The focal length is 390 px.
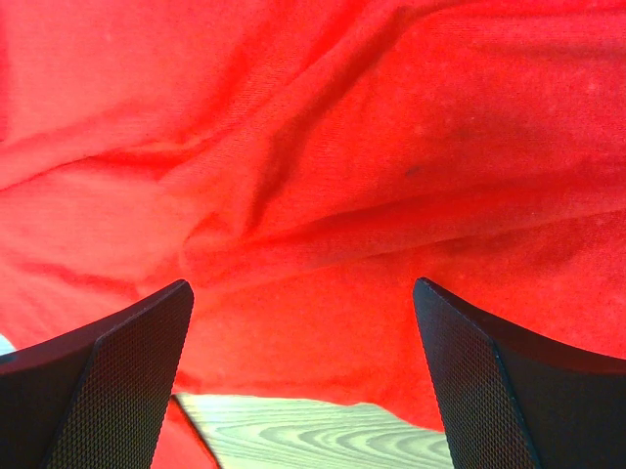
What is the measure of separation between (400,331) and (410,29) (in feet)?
0.442

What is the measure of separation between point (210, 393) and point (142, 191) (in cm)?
15.7

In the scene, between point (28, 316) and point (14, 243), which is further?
point (28, 316)

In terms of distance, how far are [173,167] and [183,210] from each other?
1.01 inches

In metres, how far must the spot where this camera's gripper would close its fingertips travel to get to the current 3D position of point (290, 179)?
0.055

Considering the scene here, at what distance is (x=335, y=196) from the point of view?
0.574 ft

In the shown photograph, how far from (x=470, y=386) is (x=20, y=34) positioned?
0.278 m

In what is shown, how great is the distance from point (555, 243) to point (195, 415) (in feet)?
0.934

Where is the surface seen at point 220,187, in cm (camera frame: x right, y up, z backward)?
(-4.9, 2.5, -19.7)

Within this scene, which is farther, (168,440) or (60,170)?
(168,440)

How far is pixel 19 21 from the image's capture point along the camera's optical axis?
208mm

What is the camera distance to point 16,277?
321 millimetres

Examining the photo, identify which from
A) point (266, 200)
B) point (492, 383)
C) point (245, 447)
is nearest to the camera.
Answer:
point (492, 383)

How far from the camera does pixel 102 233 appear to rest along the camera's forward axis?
0.255m

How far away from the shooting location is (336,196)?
175 millimetres

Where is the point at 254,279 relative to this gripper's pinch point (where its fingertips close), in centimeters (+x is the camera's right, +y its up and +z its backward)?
(-2.8, -0.5, -6.5)

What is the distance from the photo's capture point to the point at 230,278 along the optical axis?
0.218 meters

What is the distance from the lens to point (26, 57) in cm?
21.7

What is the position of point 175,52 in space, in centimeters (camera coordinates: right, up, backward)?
(-6.6, 8.6, -17.8)

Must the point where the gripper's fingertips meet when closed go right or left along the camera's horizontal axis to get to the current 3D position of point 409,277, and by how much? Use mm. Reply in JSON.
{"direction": "right", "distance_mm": 49}

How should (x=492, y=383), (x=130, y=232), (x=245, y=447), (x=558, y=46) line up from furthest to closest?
(x=245, y=447) > (x=130, y=232) > (x=558, y=46) > (x=492, y=383)

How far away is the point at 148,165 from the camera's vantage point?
0.691 feet

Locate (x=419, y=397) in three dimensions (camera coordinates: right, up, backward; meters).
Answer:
(0.056, -0.087, -0.205)

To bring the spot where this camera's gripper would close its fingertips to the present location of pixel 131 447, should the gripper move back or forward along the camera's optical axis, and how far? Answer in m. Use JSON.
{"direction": "back", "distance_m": 0.048}

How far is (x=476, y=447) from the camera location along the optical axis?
0.092 metres

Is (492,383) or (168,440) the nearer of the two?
(492,383)

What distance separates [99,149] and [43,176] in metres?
0.068
